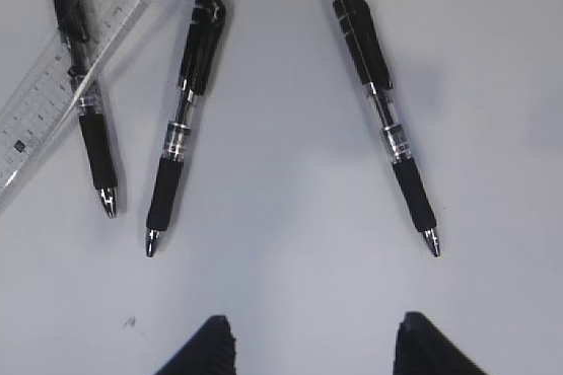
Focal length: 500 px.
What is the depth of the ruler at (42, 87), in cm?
26.7
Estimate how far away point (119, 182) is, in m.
0.27
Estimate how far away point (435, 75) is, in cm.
25.4
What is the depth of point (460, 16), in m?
0.25
